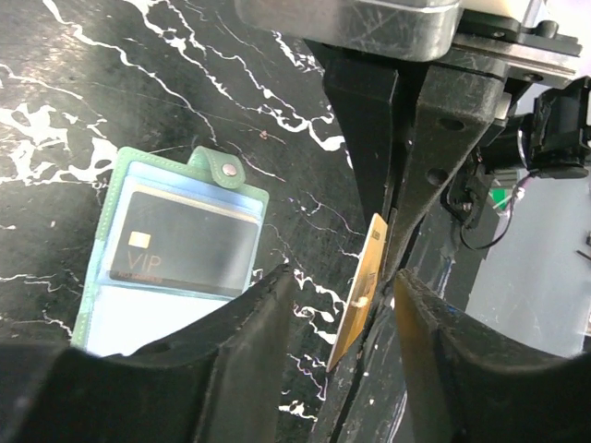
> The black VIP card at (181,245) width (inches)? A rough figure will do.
2 in
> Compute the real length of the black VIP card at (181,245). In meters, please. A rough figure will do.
0.08 m
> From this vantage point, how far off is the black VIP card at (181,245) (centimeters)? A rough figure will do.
25 cm
